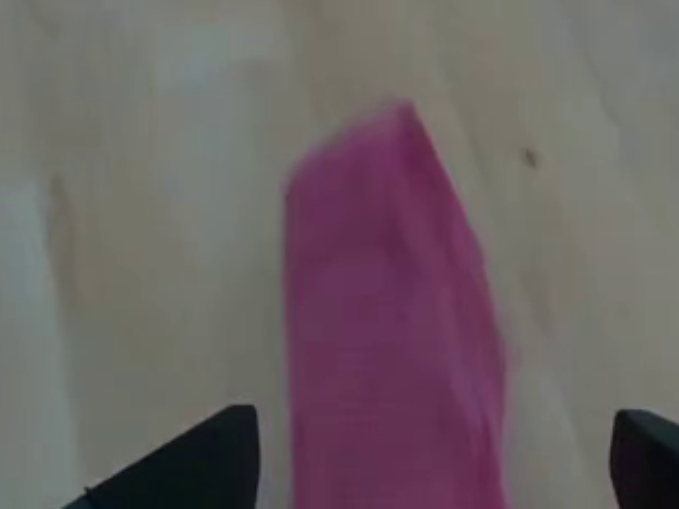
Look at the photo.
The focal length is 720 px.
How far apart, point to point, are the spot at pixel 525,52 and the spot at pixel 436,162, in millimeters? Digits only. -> 52
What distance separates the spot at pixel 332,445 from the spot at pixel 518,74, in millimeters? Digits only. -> 132
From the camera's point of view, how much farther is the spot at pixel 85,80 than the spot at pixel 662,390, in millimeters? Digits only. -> 56
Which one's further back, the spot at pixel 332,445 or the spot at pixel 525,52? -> spot at pixel 525,52
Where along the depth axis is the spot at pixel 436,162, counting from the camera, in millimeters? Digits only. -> 212
